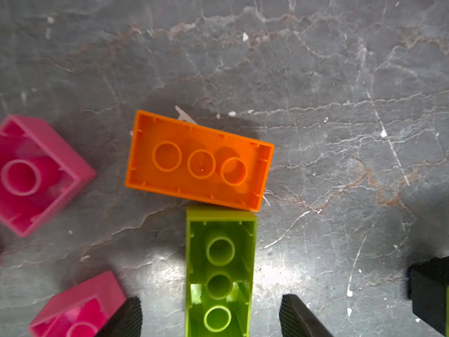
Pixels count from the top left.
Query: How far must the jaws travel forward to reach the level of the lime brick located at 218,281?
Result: 1.4cm
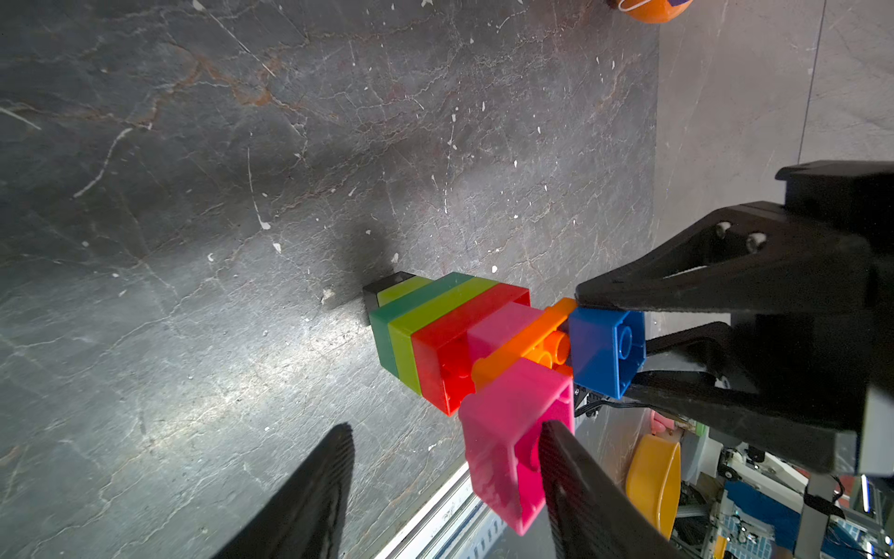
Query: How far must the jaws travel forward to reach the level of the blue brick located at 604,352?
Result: 3.2cm
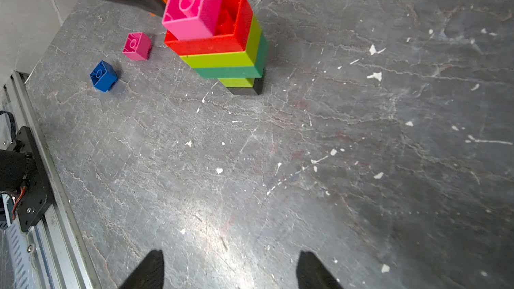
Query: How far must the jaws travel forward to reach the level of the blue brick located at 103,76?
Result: 28.5cm
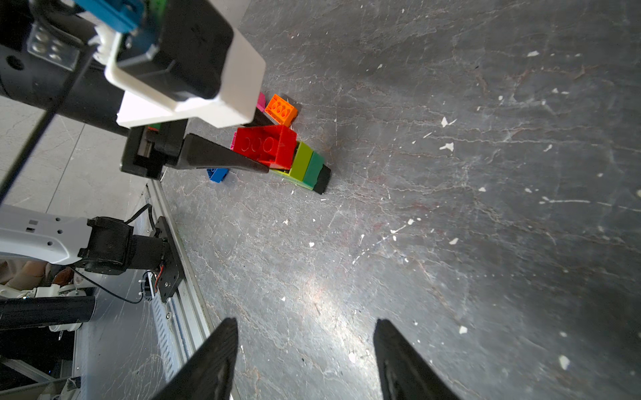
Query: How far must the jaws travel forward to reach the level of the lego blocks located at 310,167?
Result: 16.0cm
